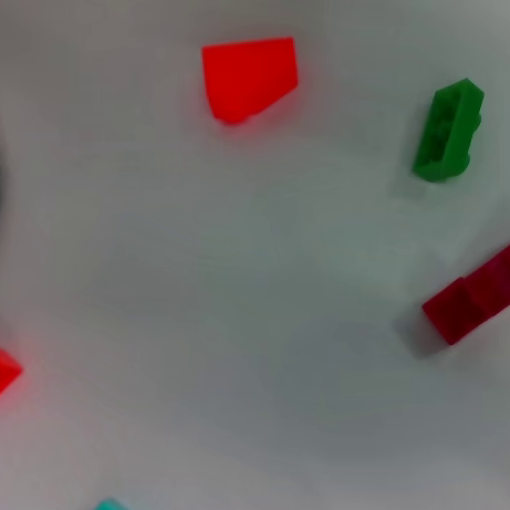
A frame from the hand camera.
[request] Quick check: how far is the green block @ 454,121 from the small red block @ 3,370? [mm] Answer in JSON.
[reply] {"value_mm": 157}
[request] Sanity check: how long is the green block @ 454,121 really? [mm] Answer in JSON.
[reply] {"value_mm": 35}
